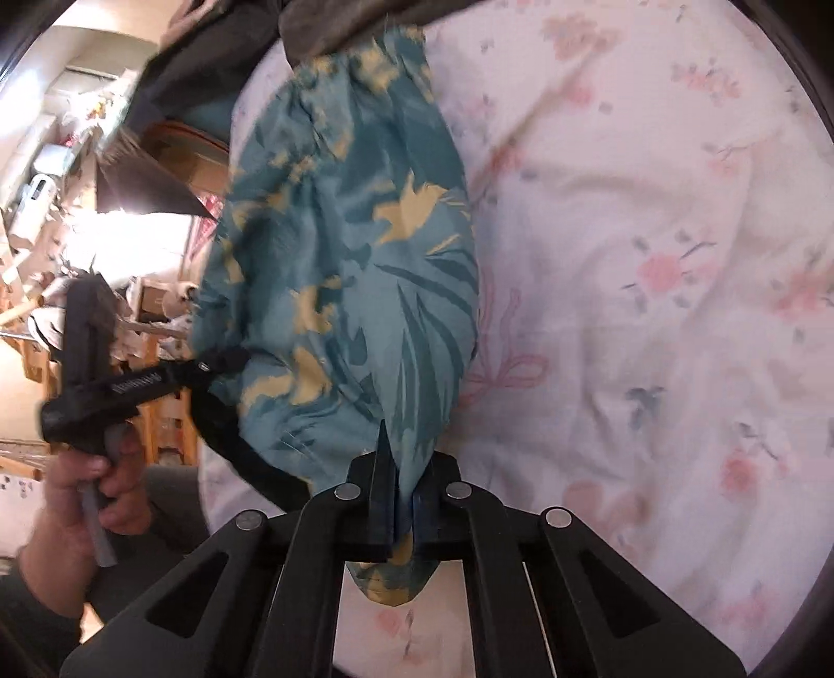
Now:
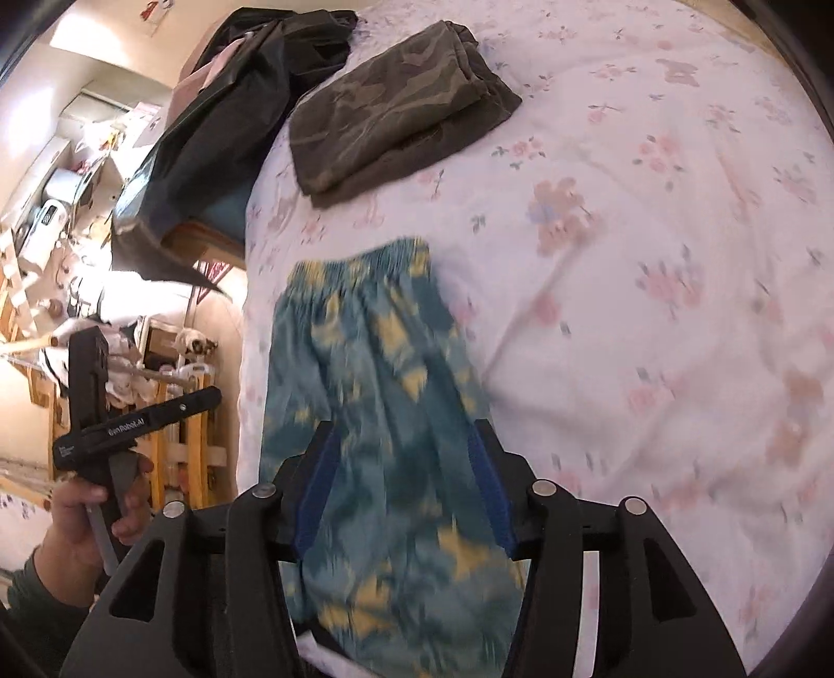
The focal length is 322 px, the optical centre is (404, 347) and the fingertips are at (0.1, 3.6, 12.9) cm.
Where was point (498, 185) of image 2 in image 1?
[506, 23]
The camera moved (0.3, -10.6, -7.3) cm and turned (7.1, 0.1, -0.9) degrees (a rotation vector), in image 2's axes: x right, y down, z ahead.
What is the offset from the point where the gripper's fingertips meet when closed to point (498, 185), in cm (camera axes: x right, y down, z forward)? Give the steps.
In image 1: (506, 23)
Lens distortion: too large to triangulate
Estimated depth: about 26.0 cm
Right of the camera: about 8.6 cm
Down from the camera: about -14.8 cm
From the fingertips = (right, down, depth) - fingertips = (8.6, -14.8, 26.0) - (0.1, 3.6, 12.9) = (8.5, -18.4, 13.1) cm
Between the fingers? no
